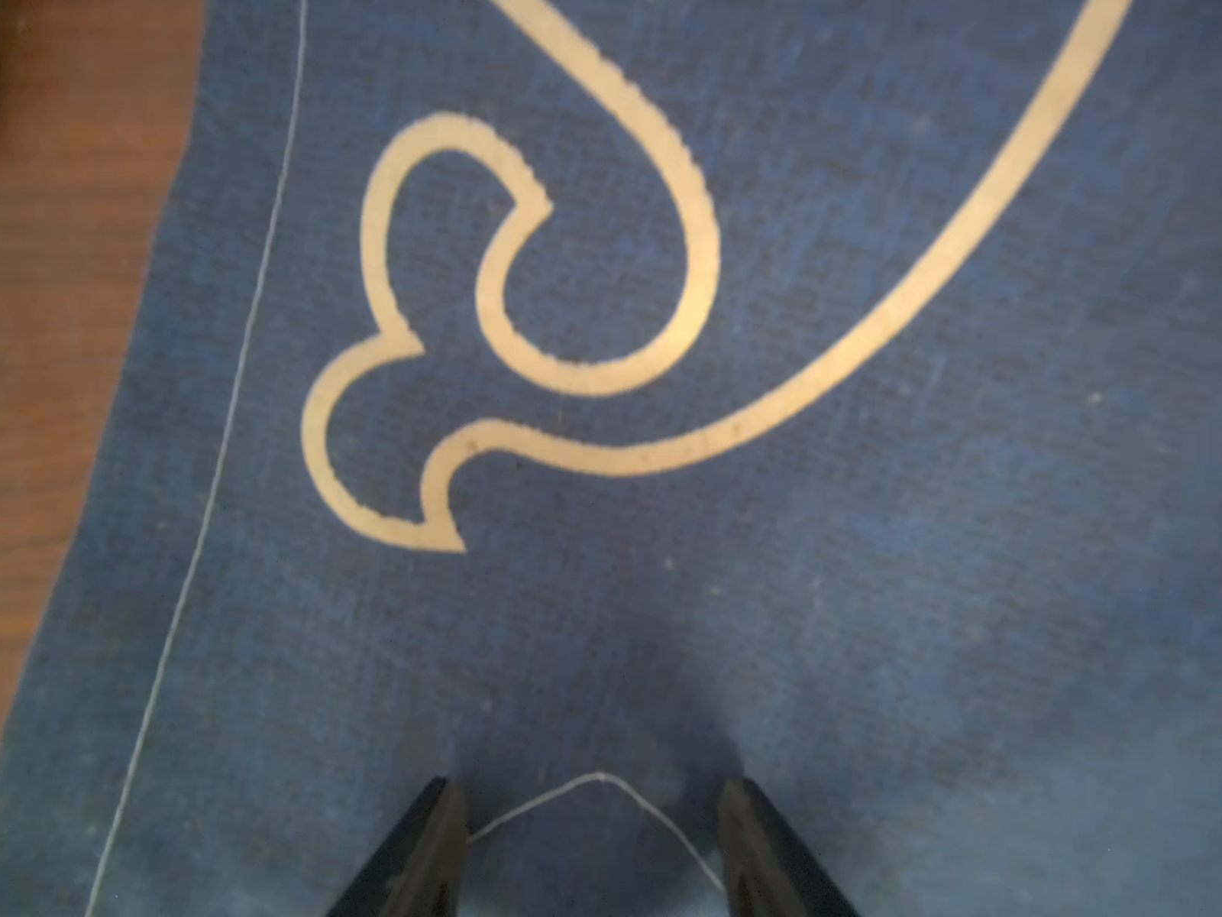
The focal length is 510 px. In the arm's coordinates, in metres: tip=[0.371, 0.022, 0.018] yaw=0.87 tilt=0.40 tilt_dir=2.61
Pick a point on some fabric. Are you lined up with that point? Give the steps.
Fabric: at (926, 578)
Where the gripper would land: (582, 767)
Error right in the picture ≈ 0.056 m
Error up in the picture ≈ 0.036 m
Picture right, in the arm's axes = (cos(yaw), sin(yaw)) = (cos(0.87), sin(0.87)) = (0.645, 0.764)
Picture up, in the arm's axes = (-sin(yaw), cos(yaw)) = (-0.764, 0.645)
Move = error right × picture right + error up × picture up = 0.056 × (0.645, 0.764) + 0.036 × (-0.764, 0.645) = (0.009, 0.066) m
Goal = tip + move = (0.371, 0.022) + (0.009, 0.066) = (0.380, 0.088) m
Length of the move = √(0.009² + 0.066²) = 0.067 m
Lined up (within 0.02 m)? 0.067 ≥ 0.02, so no
